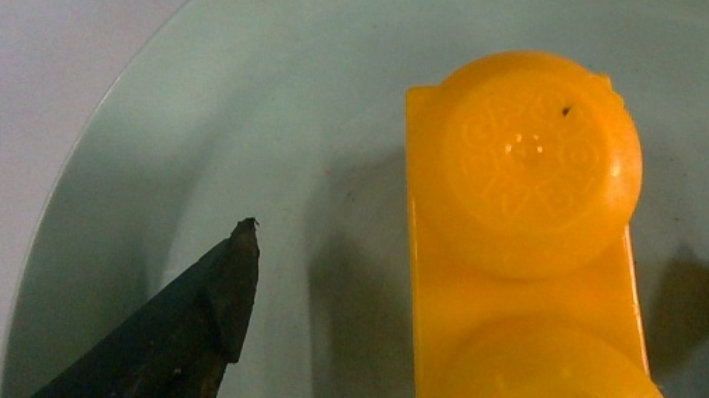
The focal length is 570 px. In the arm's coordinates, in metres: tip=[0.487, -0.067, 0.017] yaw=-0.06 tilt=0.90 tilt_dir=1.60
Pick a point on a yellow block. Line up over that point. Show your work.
Yellow block: pixel (524, 149)
Where the gripper would land: (486, 259)
Offset right in the image ≈ 0.007 m
Offset up in the image ≈ 0.008 m
Image right, in the arm's axes = (cos(yaw), sin(yaw)) = (cos(-0.06), sin(-0.06)) = (0.998, -0.060)
Image up, in the arm's axes = (-sin(yaw), cos(yaw)) = (0.060, 0.998)
Move = offset right × image right + offset up × image up = 0.007 × (0.998, -0.060) + 0.008 × (0.060, 0.998) = (0.007, 0.008) m
Goal = tip + move = (0.487, -0.067) + (0.007, 0.008) = (0.494, -0.059) m
Distance to move = √(0.007² + 0.008²) = 0.011 m
Lined up already (within 0.02 m)? 0.011 < 0.02, so yes
